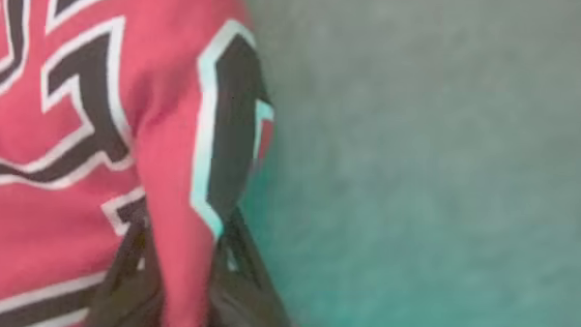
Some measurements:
the spot at [516, 154] observed depth: 4.1 inches.
estimated depth of the spot at [298, 142]: 4.2 inches.
the spot at [514, 185] camera distance: 4.0 inches.
the spot at [556, 239] observed depth: 4.0 inches.
the spot at [385, 325] depth value: 3.9 inches.
depth of the spot at [510, 117]: 4.1 inches.
the spot at [373, 108] camera range: 4.2 inches.
